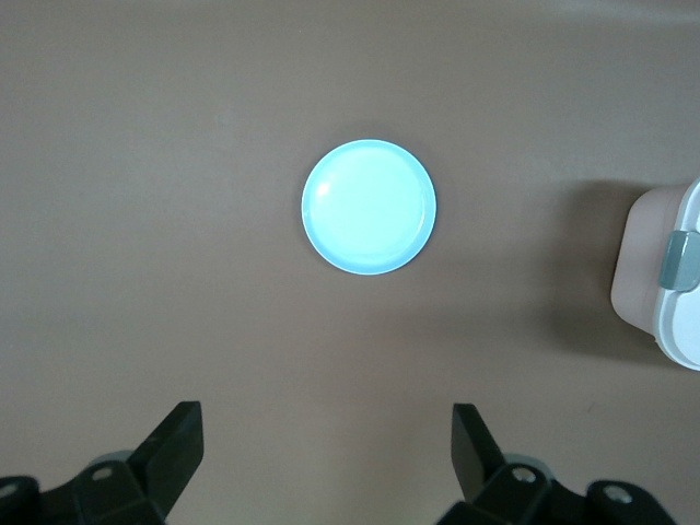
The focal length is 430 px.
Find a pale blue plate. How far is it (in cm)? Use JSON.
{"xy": [370, 206], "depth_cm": 59.8}
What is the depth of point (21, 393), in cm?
64.2
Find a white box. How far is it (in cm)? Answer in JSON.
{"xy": [669, 328], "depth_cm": 47.2}
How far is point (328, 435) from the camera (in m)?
0.65
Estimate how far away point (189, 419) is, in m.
0.14
